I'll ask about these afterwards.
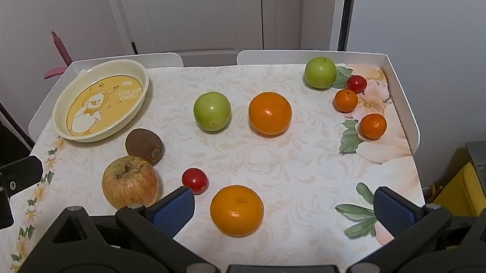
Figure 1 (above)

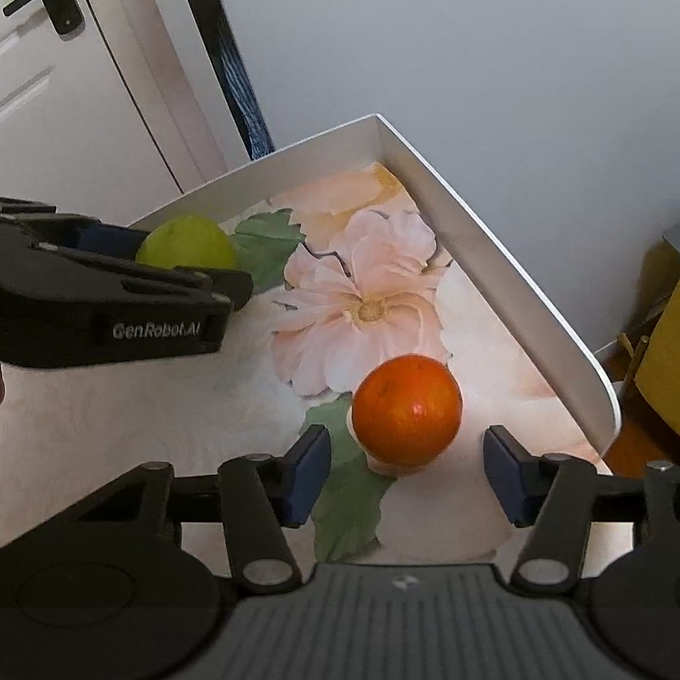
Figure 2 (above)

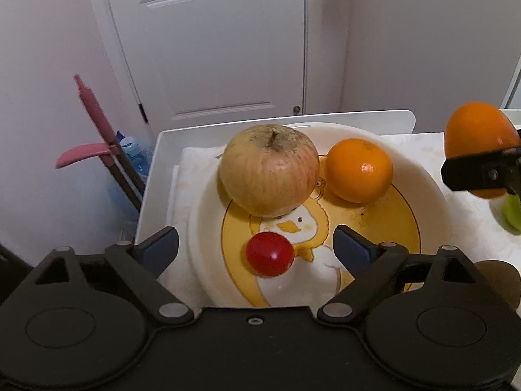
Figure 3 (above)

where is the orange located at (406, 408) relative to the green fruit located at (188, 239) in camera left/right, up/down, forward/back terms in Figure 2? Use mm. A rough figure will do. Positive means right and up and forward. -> 98, -66, -45
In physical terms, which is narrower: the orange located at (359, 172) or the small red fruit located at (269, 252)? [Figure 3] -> small red fruit
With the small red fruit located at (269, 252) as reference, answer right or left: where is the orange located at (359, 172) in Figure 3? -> right
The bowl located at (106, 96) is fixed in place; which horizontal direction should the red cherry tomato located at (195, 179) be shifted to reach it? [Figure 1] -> left
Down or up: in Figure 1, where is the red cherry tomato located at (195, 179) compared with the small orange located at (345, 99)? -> down
